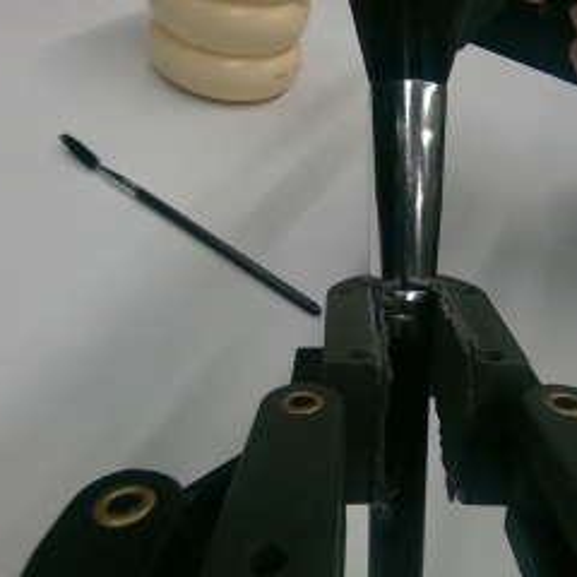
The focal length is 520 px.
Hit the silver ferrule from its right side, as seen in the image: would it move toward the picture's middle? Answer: yes
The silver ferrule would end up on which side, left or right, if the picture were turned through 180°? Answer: left
